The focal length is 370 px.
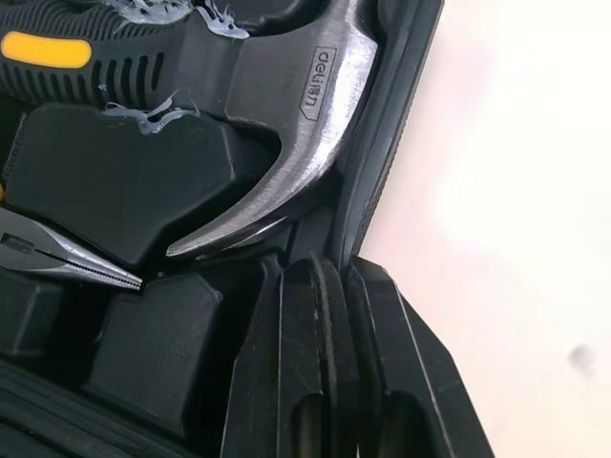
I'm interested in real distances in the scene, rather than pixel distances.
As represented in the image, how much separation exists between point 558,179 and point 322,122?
8.2 cm

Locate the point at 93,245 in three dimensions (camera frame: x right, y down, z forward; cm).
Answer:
(-6.2, 0.5, 10.8)

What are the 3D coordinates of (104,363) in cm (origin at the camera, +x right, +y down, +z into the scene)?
(-5.1, 3.4, 9.4)

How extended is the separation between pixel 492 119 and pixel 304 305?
102 mm

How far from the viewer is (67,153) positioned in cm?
11.5

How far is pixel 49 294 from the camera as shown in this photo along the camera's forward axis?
110 millimetres

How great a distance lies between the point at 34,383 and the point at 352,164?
0.099 meters

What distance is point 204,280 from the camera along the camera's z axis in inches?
3.70

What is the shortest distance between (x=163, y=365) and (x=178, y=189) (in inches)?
1.78

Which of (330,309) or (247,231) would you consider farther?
(247,231)

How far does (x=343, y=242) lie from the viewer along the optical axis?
93mm

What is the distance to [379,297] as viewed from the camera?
2.81 inches

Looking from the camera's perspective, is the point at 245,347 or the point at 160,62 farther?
the point at 160,62

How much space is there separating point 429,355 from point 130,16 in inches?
4.94

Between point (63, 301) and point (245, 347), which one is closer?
point (245, 347)

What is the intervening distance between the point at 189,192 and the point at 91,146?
40 mm

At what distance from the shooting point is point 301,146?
0.094 m

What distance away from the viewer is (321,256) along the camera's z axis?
0.329 feet

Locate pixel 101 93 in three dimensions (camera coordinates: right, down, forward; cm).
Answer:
(-6.3, -4.2, 11.4)

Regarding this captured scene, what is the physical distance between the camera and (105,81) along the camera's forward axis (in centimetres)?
11.2

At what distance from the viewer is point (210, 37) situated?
107 millimetres
